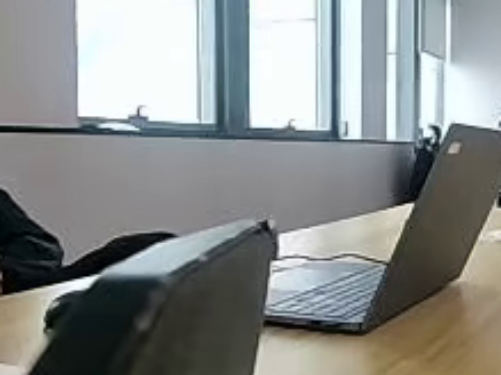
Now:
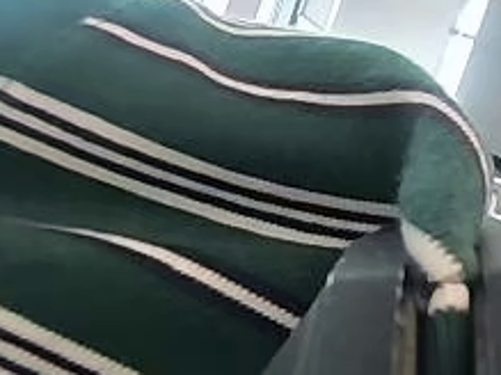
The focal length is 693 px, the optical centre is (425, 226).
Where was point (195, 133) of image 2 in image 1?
moved
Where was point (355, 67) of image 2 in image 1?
moved
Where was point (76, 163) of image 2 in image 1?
out of view
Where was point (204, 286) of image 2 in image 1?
out of view
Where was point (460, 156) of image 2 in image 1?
moved
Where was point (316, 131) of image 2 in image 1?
moved
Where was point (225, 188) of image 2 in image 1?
out of view
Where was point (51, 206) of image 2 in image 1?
out of view
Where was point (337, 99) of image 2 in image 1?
out of view
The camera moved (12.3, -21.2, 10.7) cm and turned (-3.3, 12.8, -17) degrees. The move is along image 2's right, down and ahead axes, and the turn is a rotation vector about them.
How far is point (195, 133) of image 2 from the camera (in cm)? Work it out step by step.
In image 1: it moved, so can't triangulate
Depth by eye ≈ 11.4 cm
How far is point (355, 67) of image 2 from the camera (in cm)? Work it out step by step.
In image 1: it moved, so can't triangulate
Depth by eye ≈ 10.6 cm
